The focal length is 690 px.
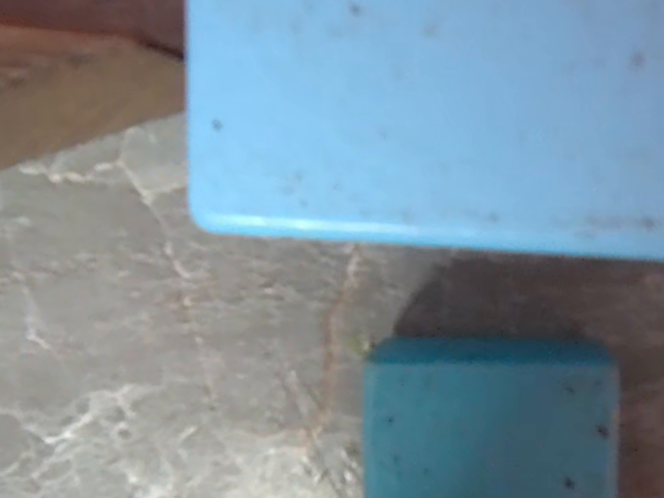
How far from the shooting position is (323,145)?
0.215ft

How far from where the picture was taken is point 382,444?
0.258ft

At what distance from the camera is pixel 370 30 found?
0.064 m

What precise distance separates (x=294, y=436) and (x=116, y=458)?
0.088 ft

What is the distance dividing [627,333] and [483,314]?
19 millimetres

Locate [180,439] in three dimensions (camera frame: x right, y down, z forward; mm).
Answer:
(-20, 26, 104)

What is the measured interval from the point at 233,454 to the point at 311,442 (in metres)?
0.011

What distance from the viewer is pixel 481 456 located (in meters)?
0.076

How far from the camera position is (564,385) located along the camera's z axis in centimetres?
7.4

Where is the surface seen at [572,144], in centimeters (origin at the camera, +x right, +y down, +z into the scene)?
(2.2, -0.9, 5.9)

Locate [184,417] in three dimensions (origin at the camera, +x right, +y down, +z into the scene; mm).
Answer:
(-20, 23, 104)

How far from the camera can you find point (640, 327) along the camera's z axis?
85 mm

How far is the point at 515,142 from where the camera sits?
6.1 cm

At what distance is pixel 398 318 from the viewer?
3.70 inches

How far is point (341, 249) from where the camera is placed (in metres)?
0.096
